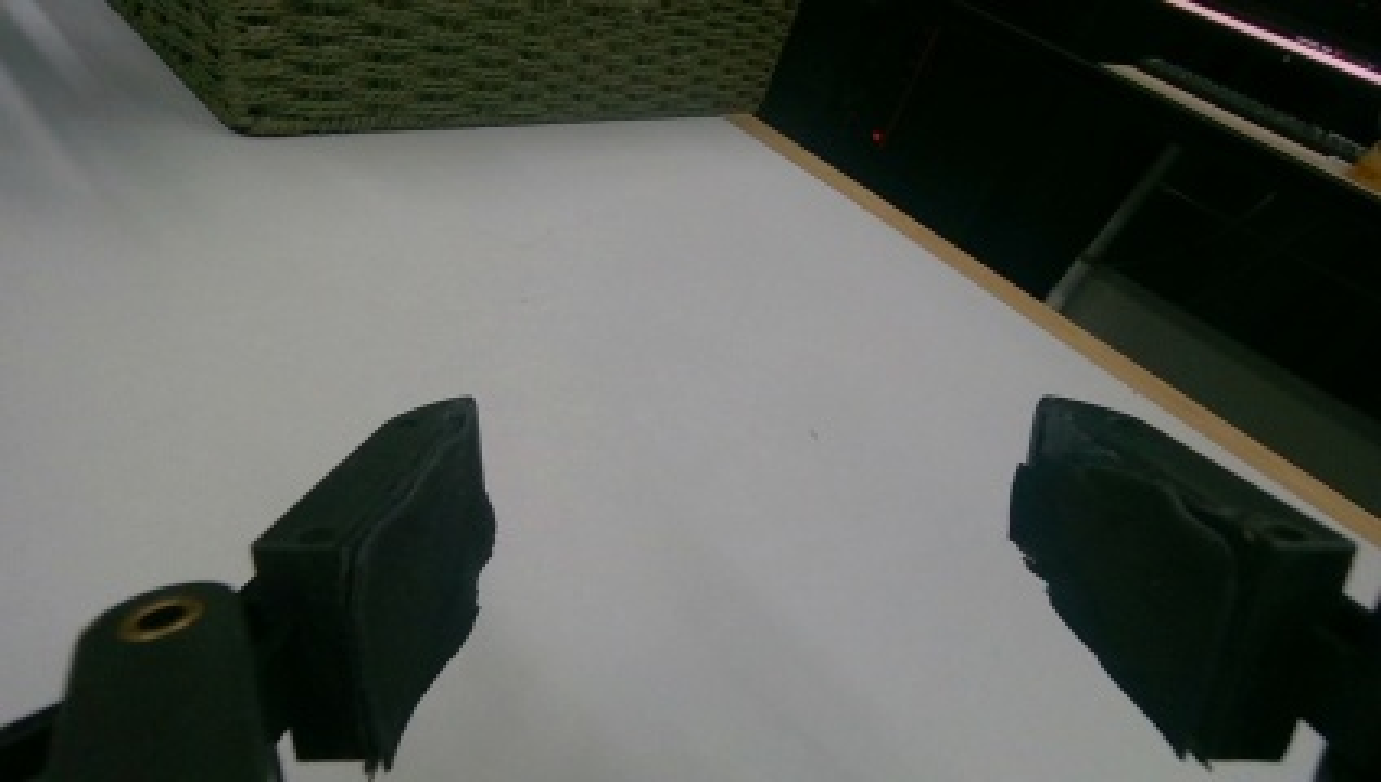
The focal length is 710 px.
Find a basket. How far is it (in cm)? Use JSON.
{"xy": [301, 66], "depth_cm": 30.0}
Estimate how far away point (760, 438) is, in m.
0.261
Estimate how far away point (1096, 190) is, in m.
1.508
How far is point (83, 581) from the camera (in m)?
0.150
